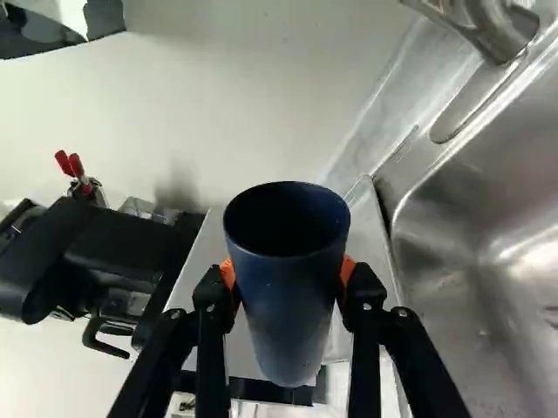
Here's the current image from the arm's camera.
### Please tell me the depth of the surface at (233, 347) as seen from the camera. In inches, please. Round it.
roughly 14 in

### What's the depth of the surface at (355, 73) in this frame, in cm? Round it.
roughly 36 cm

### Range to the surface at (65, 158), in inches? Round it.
roughly 16 in

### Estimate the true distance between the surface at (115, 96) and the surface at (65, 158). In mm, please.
roughly 162 mm

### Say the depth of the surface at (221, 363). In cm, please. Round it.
roughly 9 cm

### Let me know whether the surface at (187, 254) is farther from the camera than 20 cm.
yes

